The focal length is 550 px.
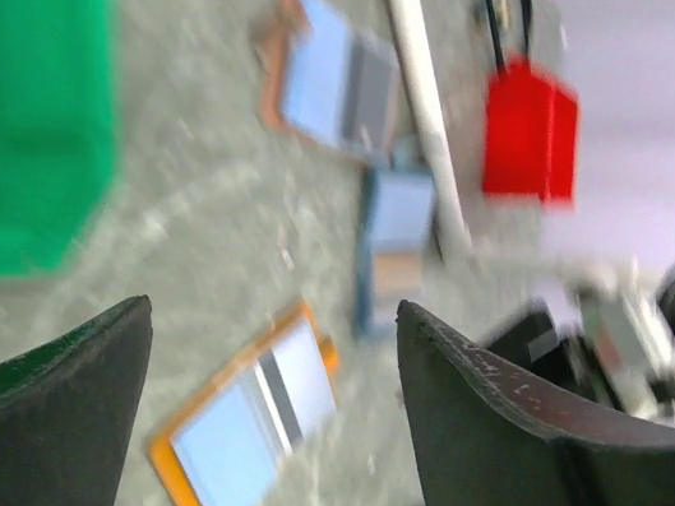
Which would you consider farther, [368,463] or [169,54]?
[368,463]

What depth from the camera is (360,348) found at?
50.1cm

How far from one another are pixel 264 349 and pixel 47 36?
253 millimetres

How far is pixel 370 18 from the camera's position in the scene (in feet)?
1.548

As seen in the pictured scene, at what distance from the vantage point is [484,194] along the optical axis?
699 mm

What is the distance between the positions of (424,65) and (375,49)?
66mm

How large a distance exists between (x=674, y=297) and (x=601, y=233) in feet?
1.959

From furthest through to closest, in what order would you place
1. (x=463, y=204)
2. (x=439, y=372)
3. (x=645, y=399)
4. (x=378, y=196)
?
(x=463, y=204)
(x=378, y=196)
(x=645, y=399)
(x=439, y=372)

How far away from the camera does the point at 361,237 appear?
0.488 m

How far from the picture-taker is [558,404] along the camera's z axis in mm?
83

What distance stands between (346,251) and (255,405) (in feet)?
0.503

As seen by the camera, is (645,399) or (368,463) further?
(368,463)

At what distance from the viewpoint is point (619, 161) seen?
2.942ft

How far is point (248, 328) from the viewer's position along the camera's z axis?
0.384 metres

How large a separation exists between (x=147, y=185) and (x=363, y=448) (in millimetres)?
335

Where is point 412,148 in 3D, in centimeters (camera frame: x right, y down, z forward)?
(7.2, -10.2, 54.2)

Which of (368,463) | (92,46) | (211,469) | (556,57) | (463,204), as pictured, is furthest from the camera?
(556,57)

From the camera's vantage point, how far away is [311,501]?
0.461 meters

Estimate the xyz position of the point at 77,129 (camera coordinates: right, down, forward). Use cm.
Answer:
(-10.3, -4.9, 20.8)

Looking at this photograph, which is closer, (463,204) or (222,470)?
(222,470)

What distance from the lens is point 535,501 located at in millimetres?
65

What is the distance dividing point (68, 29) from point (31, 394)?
176mm

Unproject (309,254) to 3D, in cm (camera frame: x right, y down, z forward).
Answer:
(-2.3, 0.1, 43.1)
